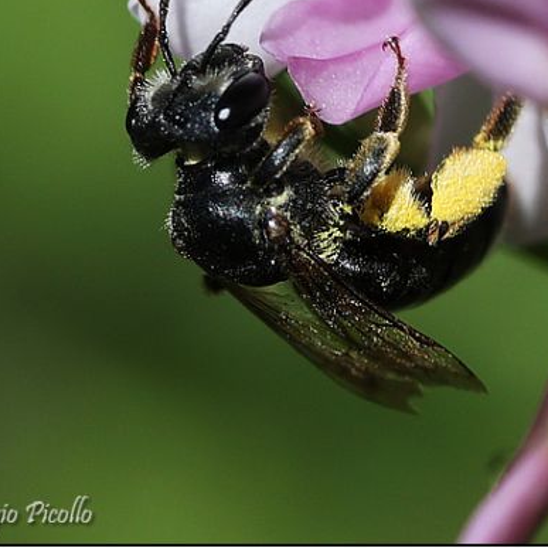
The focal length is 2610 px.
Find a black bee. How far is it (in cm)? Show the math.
Location: (313, 207)
Edges: (135, 50), (479, 381)
Apparent size = √((479 - 135)² + (381 - 50)²) = 477 px
Actual size ≈ 1.5 cm
Distance = focal length · actual size / apparent size = 2610 · 1.5 / 477 = 8.2 cm
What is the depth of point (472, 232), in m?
0.079
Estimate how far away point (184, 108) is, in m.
0.079
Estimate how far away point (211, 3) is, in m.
0.074
